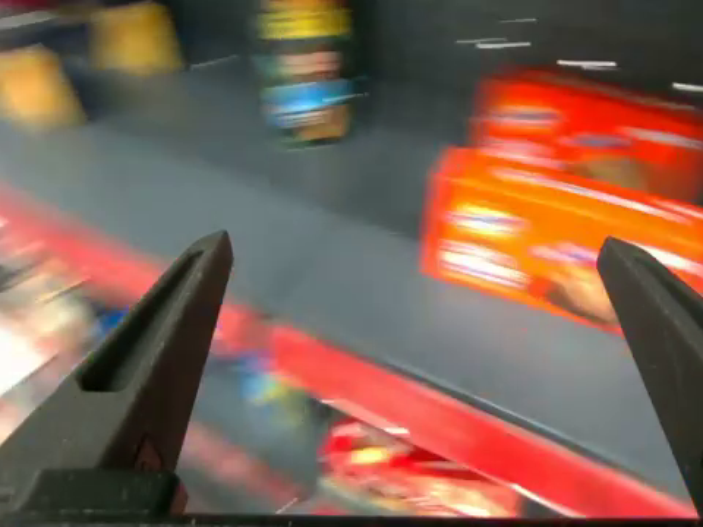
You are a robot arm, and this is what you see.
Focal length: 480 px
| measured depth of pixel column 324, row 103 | 0.49 m. |
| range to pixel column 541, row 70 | 0.44 m. |
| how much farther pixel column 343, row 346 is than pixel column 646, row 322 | 0.25 m. |
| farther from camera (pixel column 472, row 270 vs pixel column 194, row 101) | Pixel column 194, row 101. |
